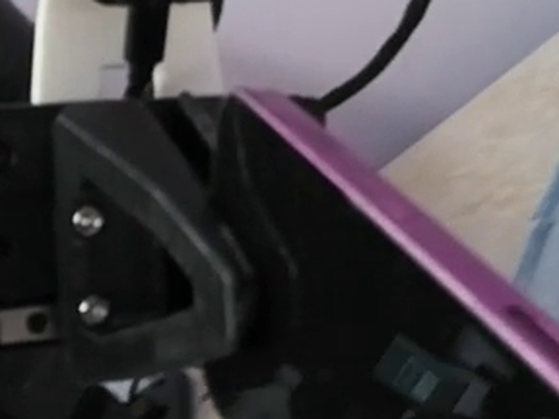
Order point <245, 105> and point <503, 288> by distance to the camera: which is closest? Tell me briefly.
Point <503, 288> is in front.
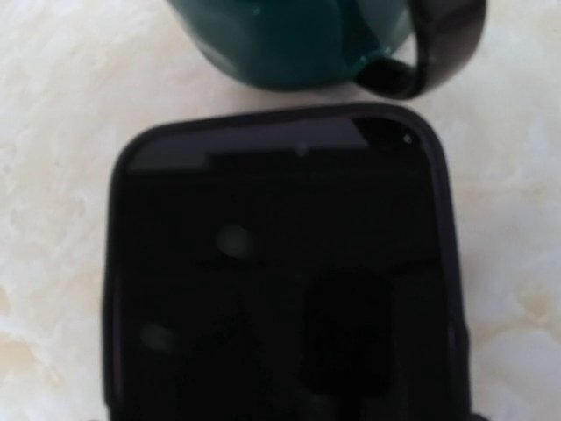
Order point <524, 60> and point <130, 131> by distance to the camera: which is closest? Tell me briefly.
Point <524, 60> is in front.
